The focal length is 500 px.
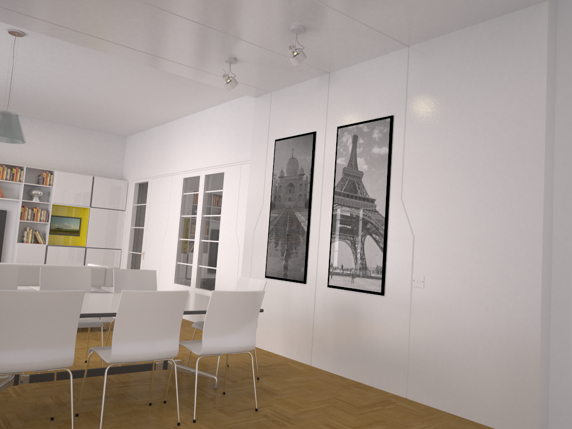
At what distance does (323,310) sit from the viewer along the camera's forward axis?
5.40 metres

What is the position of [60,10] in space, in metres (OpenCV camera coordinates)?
(-2.11, -1.81, 4.63)

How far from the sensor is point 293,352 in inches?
224

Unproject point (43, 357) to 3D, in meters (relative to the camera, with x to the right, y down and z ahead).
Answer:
(-1.42, 0.89, 2.89)

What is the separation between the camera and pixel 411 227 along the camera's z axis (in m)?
4.61

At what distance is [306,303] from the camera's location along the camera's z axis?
221 inches

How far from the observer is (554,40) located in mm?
3910

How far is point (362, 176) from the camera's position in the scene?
5.15 m

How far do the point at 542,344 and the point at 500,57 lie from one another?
2299mm

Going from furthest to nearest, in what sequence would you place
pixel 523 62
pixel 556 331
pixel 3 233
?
pixel 3 233, pixel 523 62, pixel 556 331

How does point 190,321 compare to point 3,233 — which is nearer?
point 190,321

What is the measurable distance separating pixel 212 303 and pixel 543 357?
2.46 m

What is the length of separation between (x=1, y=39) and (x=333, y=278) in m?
4.80

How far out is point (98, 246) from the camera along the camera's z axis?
1027cm

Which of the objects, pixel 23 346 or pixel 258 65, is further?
pixel 258 65

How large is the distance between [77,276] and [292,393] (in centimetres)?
240

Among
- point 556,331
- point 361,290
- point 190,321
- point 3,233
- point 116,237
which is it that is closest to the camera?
point 556,331

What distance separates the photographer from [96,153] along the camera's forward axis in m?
10.7

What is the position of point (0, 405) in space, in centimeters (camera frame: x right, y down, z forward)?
(-205, 145, 356)

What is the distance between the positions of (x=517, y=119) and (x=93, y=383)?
13.6ft

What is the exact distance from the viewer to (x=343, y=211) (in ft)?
17.4

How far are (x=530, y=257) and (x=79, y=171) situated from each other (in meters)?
9.20

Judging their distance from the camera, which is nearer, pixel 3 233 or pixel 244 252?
pixel 244 252
